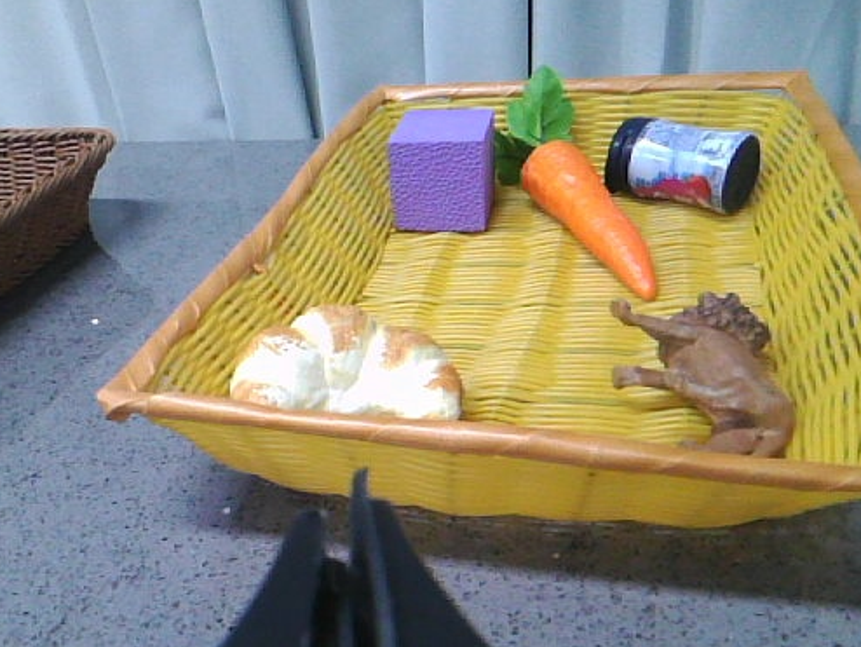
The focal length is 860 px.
[request] Confirm or deny: the dark printed can is wider than 0.06 m.
[reply] No
[request] Planning a pinch grasp on the purple block: how wide is it (m)? Leave out the unit.
[reply] 0.061
[request] Estimate how far the purple block @ (441, 149) lies from the dark printed can @ (661, 157) in the physical scene. Report lengths in m. Leave out the unit.
[reply] 0.134
